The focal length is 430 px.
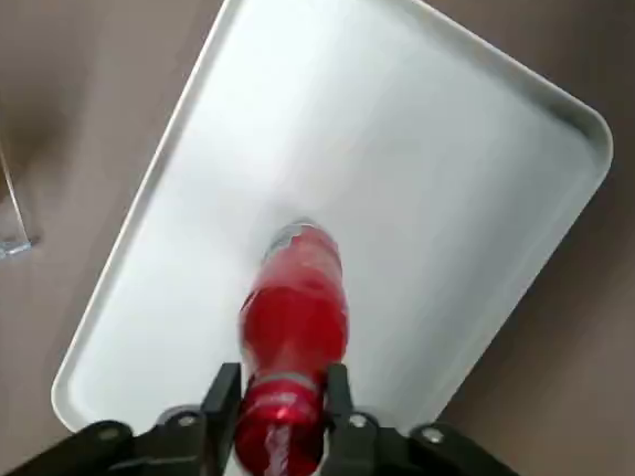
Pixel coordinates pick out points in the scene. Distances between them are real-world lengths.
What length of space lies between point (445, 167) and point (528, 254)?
0.291 feet

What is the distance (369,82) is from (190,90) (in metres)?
0.115

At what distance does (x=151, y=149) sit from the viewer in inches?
11.23

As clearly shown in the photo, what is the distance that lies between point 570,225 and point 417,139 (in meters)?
0.126

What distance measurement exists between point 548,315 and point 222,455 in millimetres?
283

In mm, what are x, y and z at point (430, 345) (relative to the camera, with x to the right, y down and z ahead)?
(84, 80, 320)

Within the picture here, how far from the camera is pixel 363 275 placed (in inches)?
12.08

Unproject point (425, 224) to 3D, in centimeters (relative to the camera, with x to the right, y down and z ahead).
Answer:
(7.5, -0.9, 30.0)

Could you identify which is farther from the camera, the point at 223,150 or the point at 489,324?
the point at 489,324

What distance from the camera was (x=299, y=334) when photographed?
160 millimetres

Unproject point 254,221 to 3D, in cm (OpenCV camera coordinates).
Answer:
(-4.3, -1.1, 29.6)

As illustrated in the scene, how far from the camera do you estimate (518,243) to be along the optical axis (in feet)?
1.002

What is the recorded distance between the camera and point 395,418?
13.09 inches

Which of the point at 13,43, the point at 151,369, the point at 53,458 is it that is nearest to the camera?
the point at 53,458

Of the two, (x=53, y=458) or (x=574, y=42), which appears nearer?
(x=53, y=458)

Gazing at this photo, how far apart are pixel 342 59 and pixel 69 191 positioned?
0.205m

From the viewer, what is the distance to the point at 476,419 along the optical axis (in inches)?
13.26

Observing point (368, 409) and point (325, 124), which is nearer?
point (325, 124)

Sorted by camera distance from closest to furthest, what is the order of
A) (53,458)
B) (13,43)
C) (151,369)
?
(53,458) → (13,43) → (151,369)

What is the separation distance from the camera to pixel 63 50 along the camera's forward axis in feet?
0.887

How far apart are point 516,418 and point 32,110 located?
0.418 m

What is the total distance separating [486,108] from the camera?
11.21 inches

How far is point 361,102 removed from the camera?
281 mm
